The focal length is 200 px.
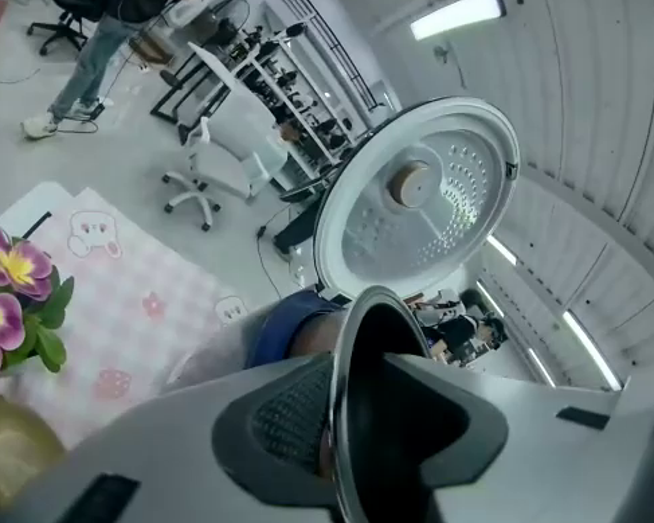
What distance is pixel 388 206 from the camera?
0.593ft

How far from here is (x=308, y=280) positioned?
242.6 centimetres

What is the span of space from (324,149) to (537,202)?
298.4 centimetres

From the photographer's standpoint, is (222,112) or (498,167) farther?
(222,112)

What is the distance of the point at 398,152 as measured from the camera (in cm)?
13.7

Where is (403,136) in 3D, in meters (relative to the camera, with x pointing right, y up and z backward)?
(0.052, 0.089, -0.123)

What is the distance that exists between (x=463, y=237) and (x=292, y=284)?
1.95 meters

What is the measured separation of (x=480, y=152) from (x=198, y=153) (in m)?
1.47

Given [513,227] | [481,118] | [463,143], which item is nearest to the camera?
[481,118]

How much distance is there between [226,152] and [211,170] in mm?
387

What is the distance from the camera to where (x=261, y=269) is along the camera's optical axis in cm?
181.7

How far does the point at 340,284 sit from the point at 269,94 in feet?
13.35

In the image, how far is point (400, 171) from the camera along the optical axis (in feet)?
0.51

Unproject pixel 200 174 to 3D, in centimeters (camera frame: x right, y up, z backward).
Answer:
(-77.9, 52.0, -110.2)

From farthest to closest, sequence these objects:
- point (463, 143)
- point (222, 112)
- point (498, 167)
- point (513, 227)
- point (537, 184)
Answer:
point (513, 227), point (537, 184), point (222, 112), point (498, 167), point (463, 143)

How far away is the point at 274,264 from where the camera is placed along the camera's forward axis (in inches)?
80.12

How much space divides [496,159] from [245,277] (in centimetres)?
167.2

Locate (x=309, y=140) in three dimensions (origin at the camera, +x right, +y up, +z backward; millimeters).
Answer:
(-333, 2014, -3104)

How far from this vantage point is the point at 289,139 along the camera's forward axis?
2115mm

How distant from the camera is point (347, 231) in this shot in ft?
0.62

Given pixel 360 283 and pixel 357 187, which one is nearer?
pixel 357 187

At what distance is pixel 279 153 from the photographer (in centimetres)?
193.7

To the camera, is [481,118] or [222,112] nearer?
[481,118]
